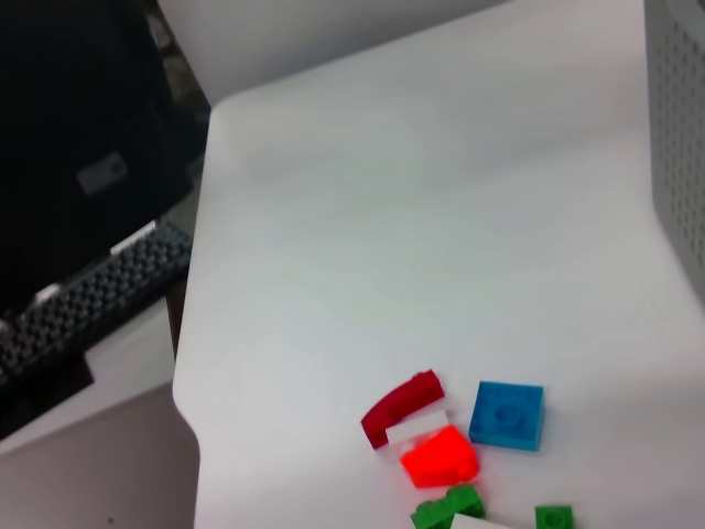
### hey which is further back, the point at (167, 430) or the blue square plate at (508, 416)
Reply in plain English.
Given the point at (167, 430) and the blue square plate at (508, 416), the farther one from the lens is the point at (167, 430).

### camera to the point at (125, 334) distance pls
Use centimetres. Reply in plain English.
The distance between the lens and the point at (125, 334) is 80.3 cm.

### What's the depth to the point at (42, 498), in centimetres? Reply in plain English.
Relative to the camera, the point at (42, 498) sits at a depth of 78.4 cm.

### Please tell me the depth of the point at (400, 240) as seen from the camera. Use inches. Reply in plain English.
From where the picture was taken, the point at (400, 240) is about 18.0 in away.

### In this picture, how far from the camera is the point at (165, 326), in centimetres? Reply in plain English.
Seen from the camera, the point at (165, 326) lies at a depth of 79.1 cm.

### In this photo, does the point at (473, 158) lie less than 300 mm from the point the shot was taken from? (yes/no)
no

